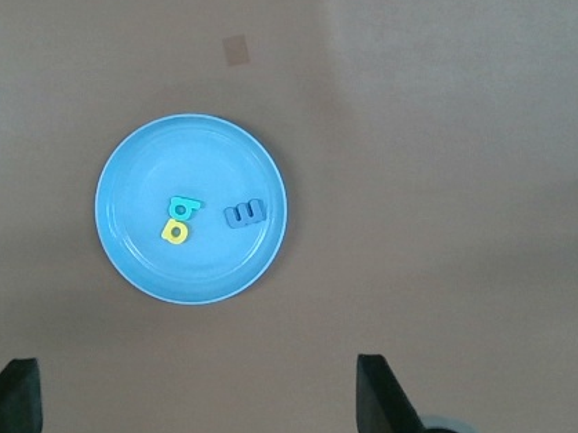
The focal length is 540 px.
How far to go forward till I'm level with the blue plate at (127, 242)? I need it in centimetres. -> 40.0 cm
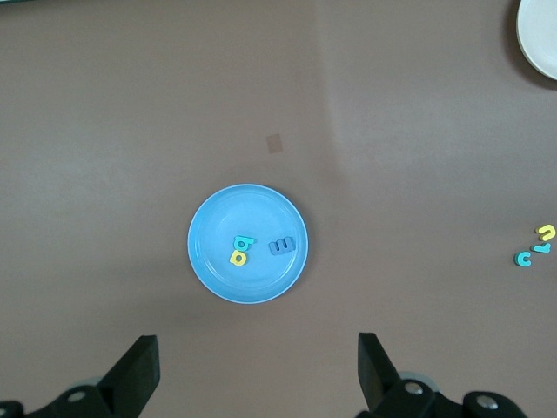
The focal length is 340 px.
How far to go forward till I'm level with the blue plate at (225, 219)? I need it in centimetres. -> 40.6 cm
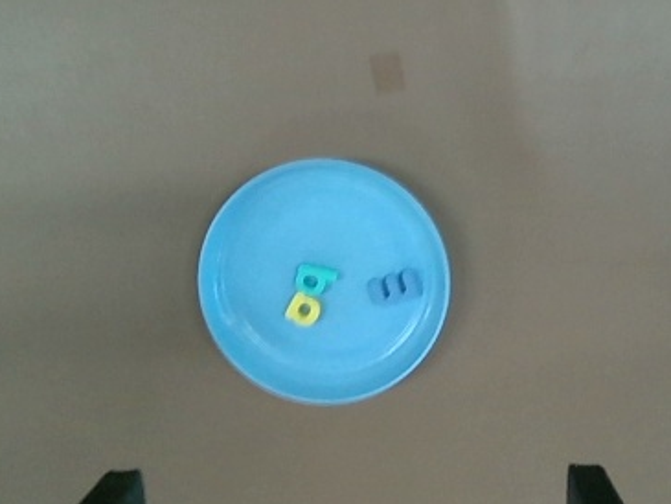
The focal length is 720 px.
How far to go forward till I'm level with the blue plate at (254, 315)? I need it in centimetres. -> 41.4 cm
